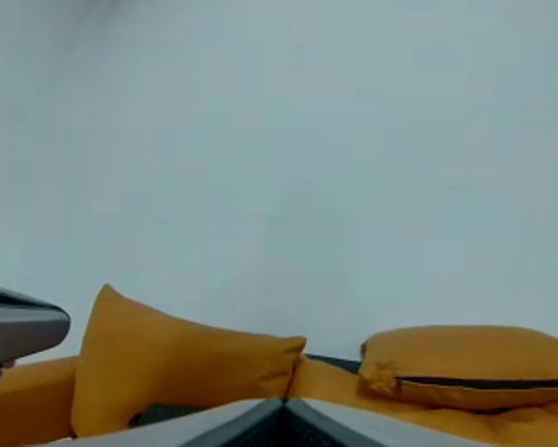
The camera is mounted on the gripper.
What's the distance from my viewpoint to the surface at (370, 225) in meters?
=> The surface at (370, 225) sits about 0.529 m away.
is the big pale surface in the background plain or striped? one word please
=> plain
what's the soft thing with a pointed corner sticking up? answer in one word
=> cushion
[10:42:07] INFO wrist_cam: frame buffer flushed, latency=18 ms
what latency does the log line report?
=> the log reports a latency of 18 ms.
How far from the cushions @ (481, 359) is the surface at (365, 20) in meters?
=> Roughly 0.828 m.
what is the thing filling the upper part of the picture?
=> it's a pale, bluish-white wall.
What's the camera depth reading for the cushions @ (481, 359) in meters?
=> It's roughly 0.279 m from the lens.
